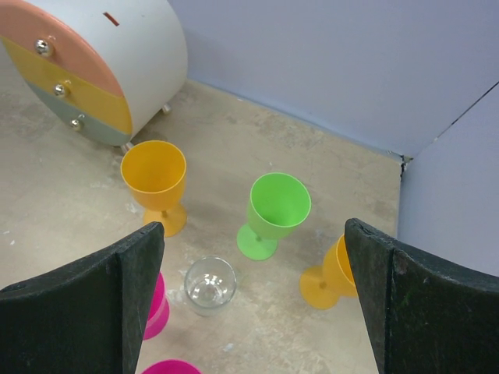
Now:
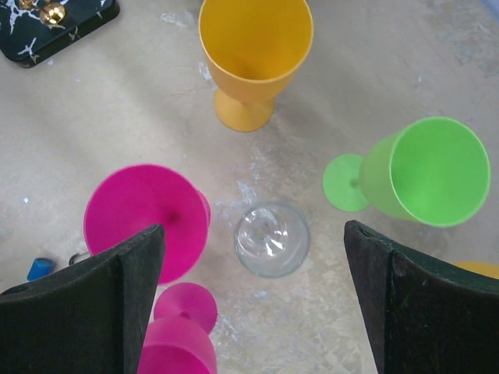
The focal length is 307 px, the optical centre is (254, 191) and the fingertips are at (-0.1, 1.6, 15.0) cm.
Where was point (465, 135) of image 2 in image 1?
[285, 177]
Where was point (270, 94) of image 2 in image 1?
[175, 197]
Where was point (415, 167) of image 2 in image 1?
[280, 207]
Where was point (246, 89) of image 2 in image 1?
[161, 199]
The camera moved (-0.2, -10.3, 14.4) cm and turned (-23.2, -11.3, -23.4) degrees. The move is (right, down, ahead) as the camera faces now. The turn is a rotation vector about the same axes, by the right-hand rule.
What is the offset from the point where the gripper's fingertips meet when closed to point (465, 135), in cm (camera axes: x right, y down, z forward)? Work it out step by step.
Match in image 1: (285, 177)
Lens distortion: small
Without the rotation = (285, 177) rotated by (23.2, 11.3, 23.4) degrees = (385, 72)
Shift in x = 385 − 465 = -80 px
Pixels from centre = 385 − 254 = 131 px
Depth = (focal length × move right − pixels from centre × move ahead) ÷ shift = (307 × (-0.2) − 131 × 14.4) ÷ (-80) = (-61.4 − 1886.4) ÷ (-80) = -1947.8 ÷ (-80) = 24.3 cm
Right of the camera ≈ 16.9 cm
Down from the camera ≈ -4.5 cm
From the fingertips = (right, down, depth) − fingertips = (16.9, -4.5, 24.3) − (-0.1, 1.6, 15.0) = (17.0, -6.1, 9.3) cm
Would closing now pinch that exact spot? no
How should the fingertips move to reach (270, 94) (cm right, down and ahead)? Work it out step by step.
Match in image 1: (175, 197)
Lens distortion: small
Without the rotation = (175, 197) rotated by (23.2, 11.3, 23.4) degrees = (263, 49)
Shift in y = 49 − 94 = -45 px
Pixels from centre = 49 − 191 = -142 px
Depth = (focal length × move down − pixels from centre × move ahead) ÷ shift = (307 × (-10.3) − (-142) × 14.4) ÷ (-45) = (-3162.1 − (-2044.8)) ÷ (-45) = -1117.3 ÷ (-45) = 24.8 cm
Right of the camera = (x − centre x) × depth ÷ focal length = (270 − 254) × 24.8 ÷ 307 = 1.3 cm
Down from the camera = (y − centre y) × depth ÷ focal length = (94 − 191) × 24.8 ÷ 307 = -7.8 cm
From the fingertips = (right, down, depth) − fingertips = (1.3, -7.8, 24.8) − (-0.1, 1.6, 15.0) = (1.4, -9.4, 9.8) cm
Would closing now pinch that exact spot? no
